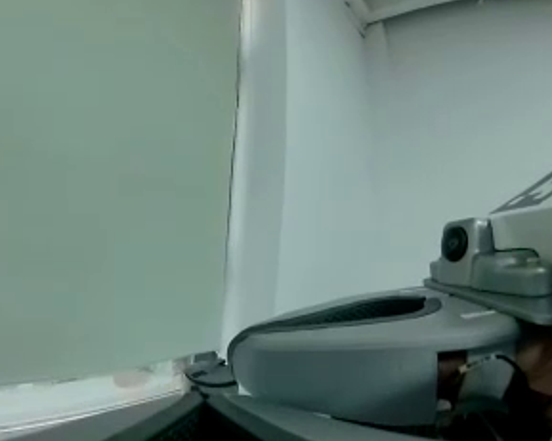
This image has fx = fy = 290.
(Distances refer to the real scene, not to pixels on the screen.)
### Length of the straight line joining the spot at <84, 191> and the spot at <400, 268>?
approx 183.9 cm

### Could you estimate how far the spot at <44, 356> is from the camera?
Roughly 55.1 cm from the viewpoint.

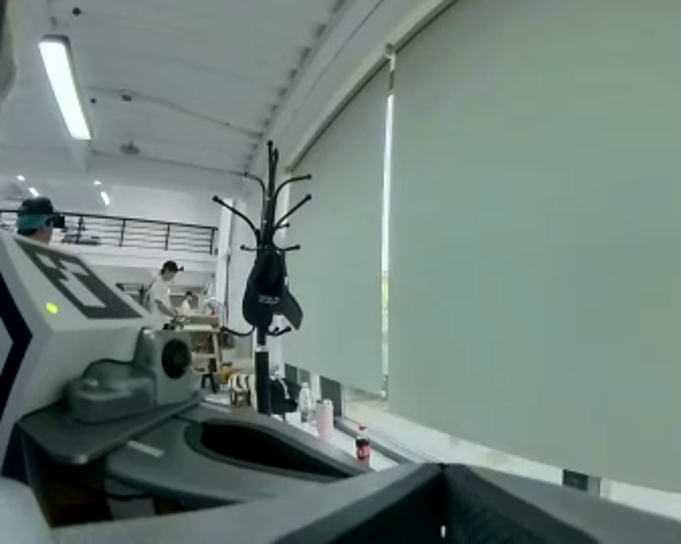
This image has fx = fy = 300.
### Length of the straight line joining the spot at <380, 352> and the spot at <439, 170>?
approx 88.5 cm

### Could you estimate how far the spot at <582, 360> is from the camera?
Roughly 58.1 cm from the viewpoint.

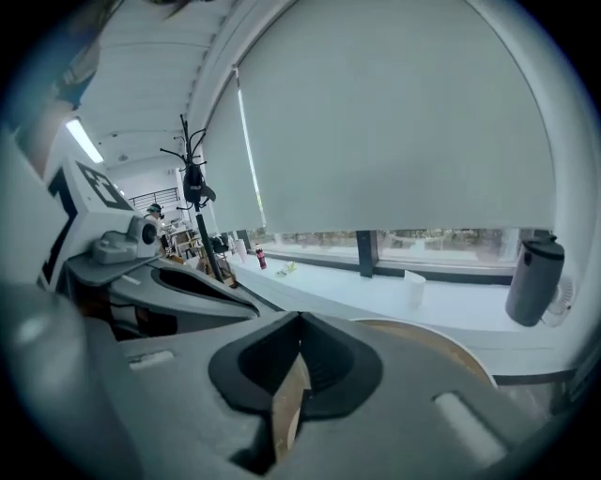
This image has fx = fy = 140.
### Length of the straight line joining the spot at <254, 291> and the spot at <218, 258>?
approx 102.4 cm

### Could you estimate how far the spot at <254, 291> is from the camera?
Roughly 150.7 cm from the viewpoint.

